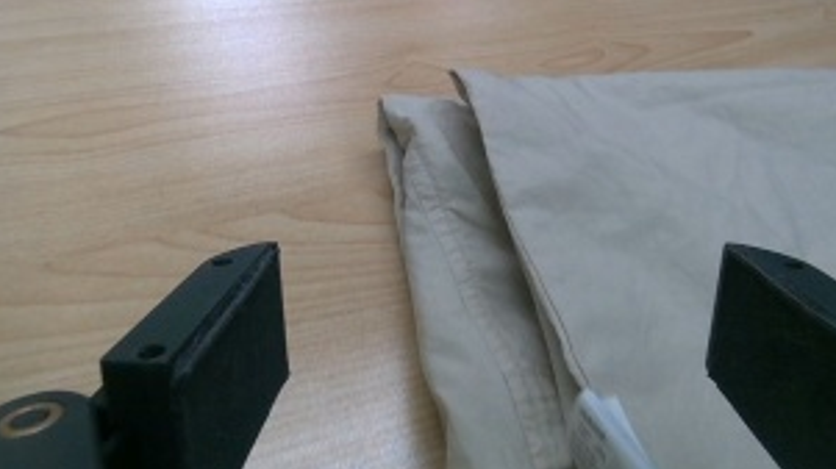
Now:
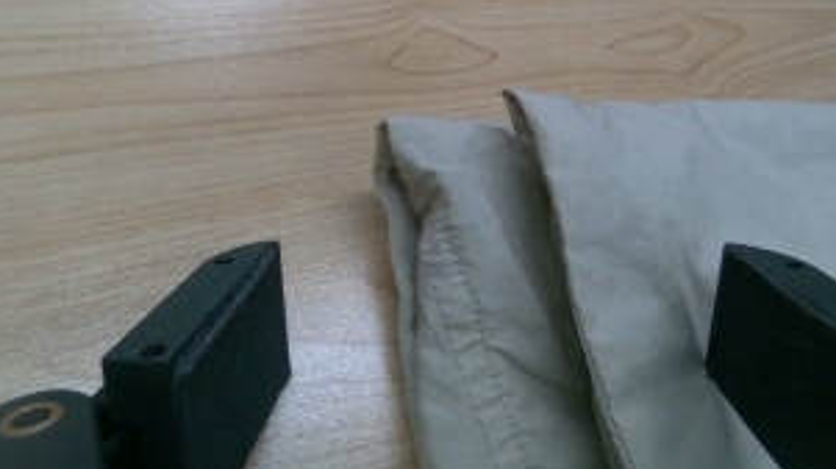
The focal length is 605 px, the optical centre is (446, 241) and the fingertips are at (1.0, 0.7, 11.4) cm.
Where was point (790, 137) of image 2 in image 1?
[644, 91]
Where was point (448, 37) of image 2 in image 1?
[428, 66]
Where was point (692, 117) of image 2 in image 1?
[574, 83]
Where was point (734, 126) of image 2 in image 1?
[605, 87]
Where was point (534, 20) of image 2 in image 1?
[488, 53]
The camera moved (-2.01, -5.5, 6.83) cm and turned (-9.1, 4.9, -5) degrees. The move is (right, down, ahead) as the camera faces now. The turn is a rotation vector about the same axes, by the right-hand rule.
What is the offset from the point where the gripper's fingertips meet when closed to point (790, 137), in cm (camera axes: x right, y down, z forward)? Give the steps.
In image 1: (644, 91)
Lens distortion: small
With the camera's turn undone = (644, 91) rotated by (9.1, -4.9, 5) degrees = (613, 6)
Parallax in x = 613 − 790 = -177 px
Pixels from centre = 613 − 446 = 167 px
Depth = (focal length × move right − pixels from centre × move ahead) / parallax = (605 × (-2.01) − 167 × 6.83) / (-177) = (-1216.05 − 1140.61) / (-177) = -2356.66 / (-177) = 13.3 cm
Right of the camera = (x − centre x) × depth / focal length = (790 − 446) × 13.3 / 605 = 7.6 cm
Down from the camera = (y − centre y) × depth / focal length = (137 − 241) × 13.3 / 605 = -2.3 cm
From the fingertips = (right, down, depth) − fingertips = (7.6, -2.3, 13.3) − (1.0, 0.7, 11.4) = (6.6, -3.0, 1.9) cm
If I closed now, would that point be between the fingertips? no
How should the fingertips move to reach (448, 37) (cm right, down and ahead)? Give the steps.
In image 1: (428, 66)
Lens distortion: small
With the camera's turn undone = (428, 66) rotated by (9.1, -4.9, 5) degrees = (394, -49)
Parallax in y = -49 − 37 = -86 px
Pixels from centre = -49 − 241 = -290 px
Depth = (focal length × move down − pixels from centre × move ahead) / parallax = (605 × (-5.5) − (-290) × 6.83) / (-86) = (-3327.5 − (-1980.7)) / (-86) = -1346.8 / (-86) = 15.7 cm
Right of the camera = (x − centre x) × depth / focal length = (448 − 446) × 15.7 / 605 = 0.1 cm
Down from the camera = (y − centre y) × depth / focal length = (37 − 241) × 15.7 / 605 = -5.3 cm
From the fingertips = (right, down, depth) − fingertips = (0.1, -5.3, 15.7) − (1.0, 0.7, 11.4) = (-0.9, -6.0, 4.3) cm
If I closed now, would that point be between the fingertips? no
